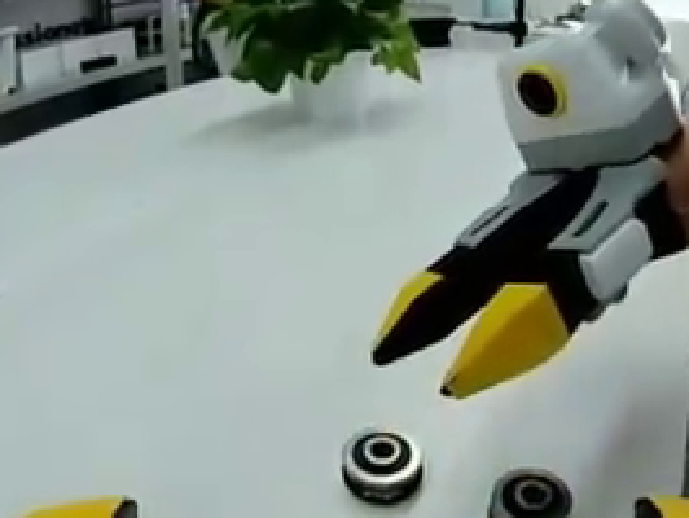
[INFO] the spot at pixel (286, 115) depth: 102.0 centimetres
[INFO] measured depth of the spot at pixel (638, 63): 21.2 centimetres
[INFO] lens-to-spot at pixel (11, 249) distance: 55.4 centimetres
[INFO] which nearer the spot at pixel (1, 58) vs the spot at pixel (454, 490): the spot at pixel (454, 490)
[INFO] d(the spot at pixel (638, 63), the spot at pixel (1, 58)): 247.2 centimetres
